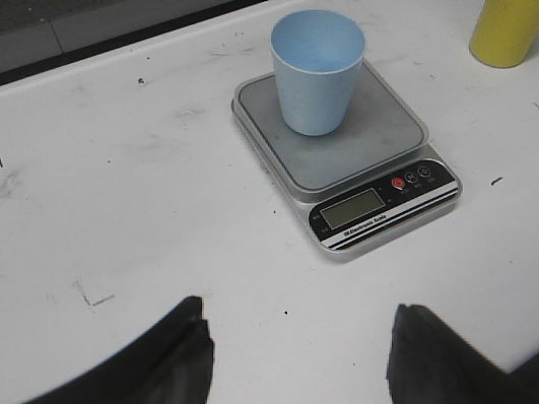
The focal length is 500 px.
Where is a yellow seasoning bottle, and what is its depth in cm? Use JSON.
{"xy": [509, 24], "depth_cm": 52.2}
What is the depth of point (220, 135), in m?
0.492
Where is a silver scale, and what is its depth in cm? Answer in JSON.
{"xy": [362, 183], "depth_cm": 44.1}
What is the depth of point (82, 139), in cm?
48.1
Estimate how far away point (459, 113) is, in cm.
52.4
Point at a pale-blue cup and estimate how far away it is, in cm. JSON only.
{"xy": [317, 45], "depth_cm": 42.8}
